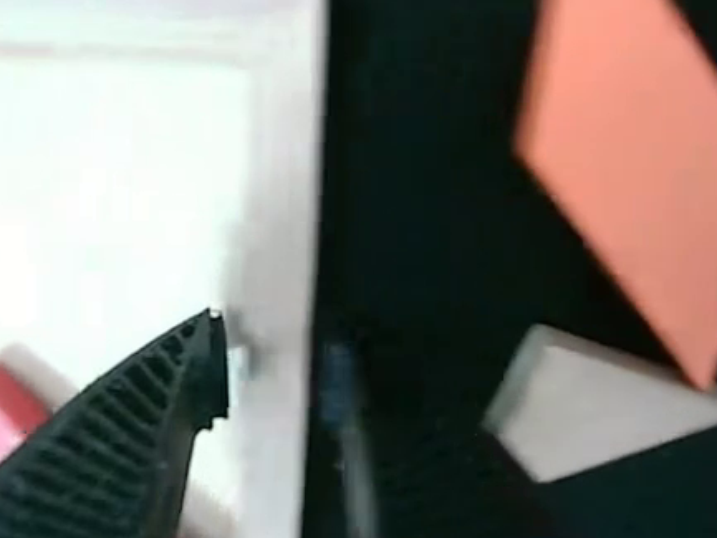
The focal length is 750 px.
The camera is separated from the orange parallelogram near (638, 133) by 4 inches.
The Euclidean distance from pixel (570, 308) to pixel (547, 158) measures 1 inch.
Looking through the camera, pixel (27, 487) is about 3 inches away.
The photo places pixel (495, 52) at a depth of 4 inches.
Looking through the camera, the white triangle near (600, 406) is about 5 inches away.
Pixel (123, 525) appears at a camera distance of 3 inches.
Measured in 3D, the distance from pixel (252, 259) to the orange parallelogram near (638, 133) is 2 inches.
